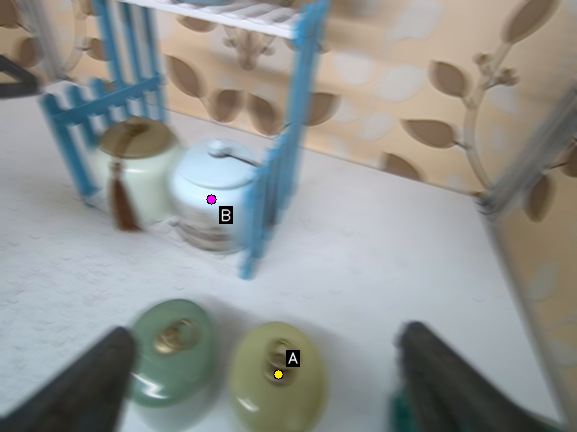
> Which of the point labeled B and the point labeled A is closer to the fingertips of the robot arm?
the point labeled A
